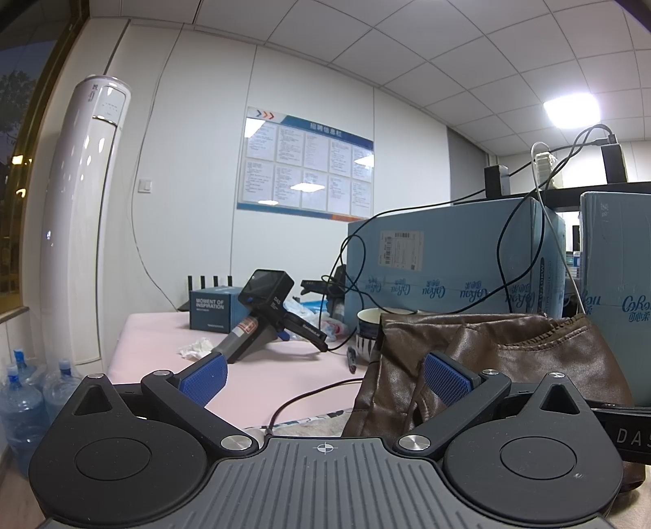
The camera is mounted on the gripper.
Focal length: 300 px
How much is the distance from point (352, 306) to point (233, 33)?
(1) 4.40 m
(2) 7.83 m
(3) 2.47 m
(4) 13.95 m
3
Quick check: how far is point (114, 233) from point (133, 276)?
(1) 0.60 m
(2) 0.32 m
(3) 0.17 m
2
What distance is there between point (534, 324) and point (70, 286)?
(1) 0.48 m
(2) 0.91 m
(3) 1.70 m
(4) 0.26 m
3
